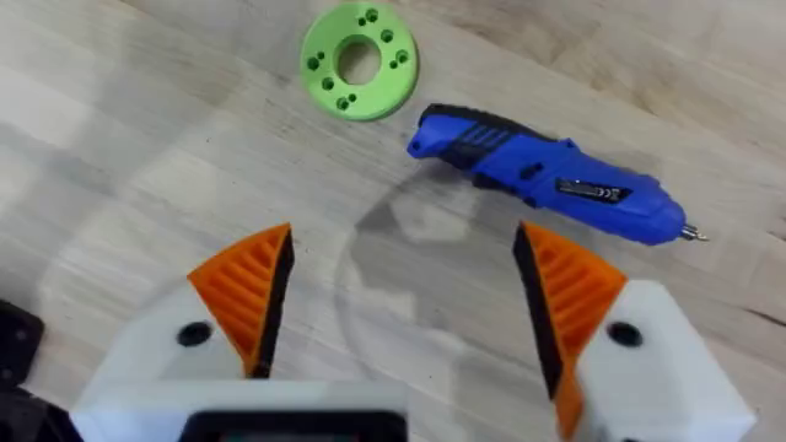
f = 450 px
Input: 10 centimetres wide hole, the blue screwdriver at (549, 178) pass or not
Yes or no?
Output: yes
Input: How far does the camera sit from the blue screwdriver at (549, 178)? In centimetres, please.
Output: about 31.3 centimetres
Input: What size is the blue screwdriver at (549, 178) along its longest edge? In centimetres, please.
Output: about 19.8 centimetres
